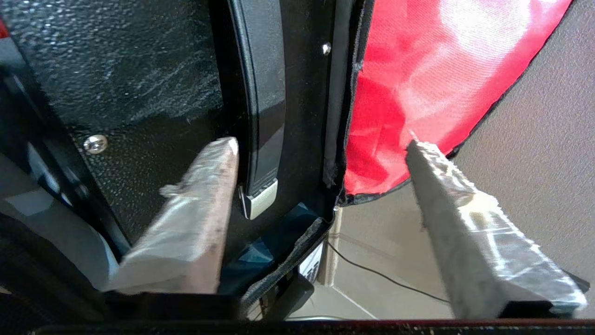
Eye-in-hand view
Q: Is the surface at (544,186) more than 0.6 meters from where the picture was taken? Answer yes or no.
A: No
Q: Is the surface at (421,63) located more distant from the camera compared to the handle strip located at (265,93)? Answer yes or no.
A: Yes
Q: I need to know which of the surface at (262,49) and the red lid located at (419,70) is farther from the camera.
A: The red lid located at (419,70) is deeper.
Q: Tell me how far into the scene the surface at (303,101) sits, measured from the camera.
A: 20.7 centimeters or so.
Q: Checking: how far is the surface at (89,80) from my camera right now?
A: About 10.1 centimeters.
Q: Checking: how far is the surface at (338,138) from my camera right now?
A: Close to 25.0 centimeters.
